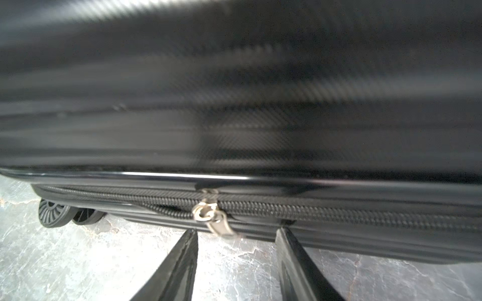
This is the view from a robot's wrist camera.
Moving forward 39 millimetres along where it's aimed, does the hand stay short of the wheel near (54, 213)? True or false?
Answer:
True
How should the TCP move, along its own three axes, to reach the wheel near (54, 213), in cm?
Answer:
Left: 18 centimetres, down: 4 centimetres and forward: 6 centimetres
